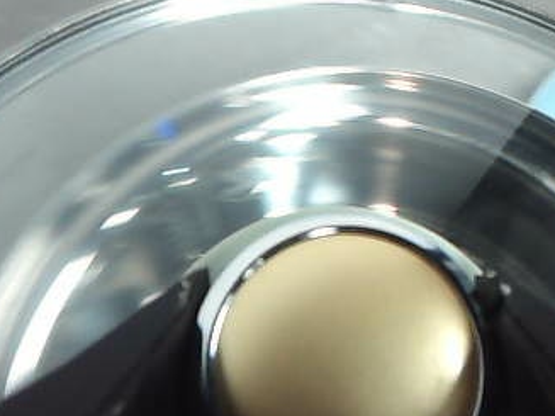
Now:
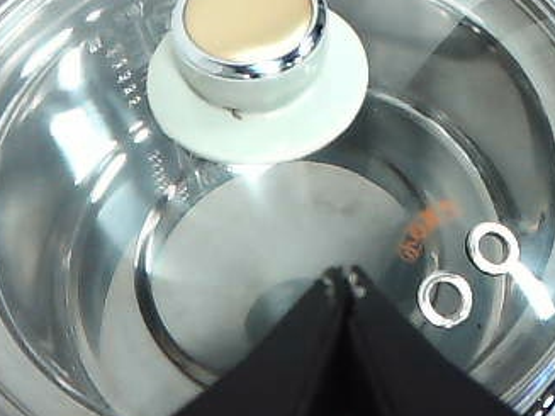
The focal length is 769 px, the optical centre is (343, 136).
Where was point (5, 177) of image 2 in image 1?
hidden
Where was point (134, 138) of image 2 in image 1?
hidden
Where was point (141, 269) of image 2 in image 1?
out of view
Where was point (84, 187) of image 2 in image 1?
hidden
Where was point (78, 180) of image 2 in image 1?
hidden
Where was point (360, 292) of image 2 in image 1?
on the gripper
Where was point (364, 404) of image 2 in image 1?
on the gripper
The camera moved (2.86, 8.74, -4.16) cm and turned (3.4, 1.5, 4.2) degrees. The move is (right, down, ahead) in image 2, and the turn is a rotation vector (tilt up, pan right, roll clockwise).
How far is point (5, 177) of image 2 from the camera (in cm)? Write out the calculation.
In image 1: hidden, so can't triangulate
Depth ≈ 28.9 cm
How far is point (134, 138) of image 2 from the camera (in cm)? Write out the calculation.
In image 1: hidden, so can't triangulate
Depth ≈ 34.1 cm
